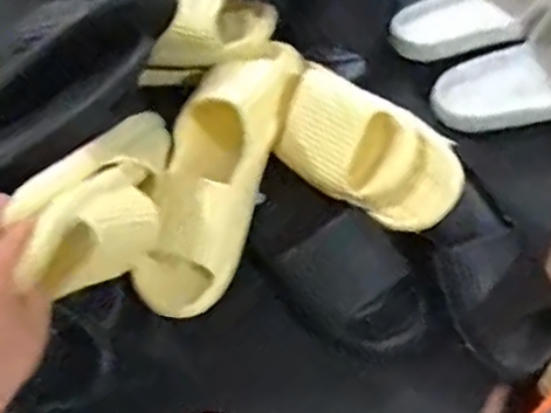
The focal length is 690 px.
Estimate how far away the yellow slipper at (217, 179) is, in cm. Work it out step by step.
Edges: (269, 45), (175, 319)
Real size across the line of sight: about 28.5 cm
Size in the image = sqrt((269 - 175)^2 + (319 - 45)^2) = 290 px
Depth = focal length * real size / size in the image = 690 * 28.5 / 290 = 67.8 cm
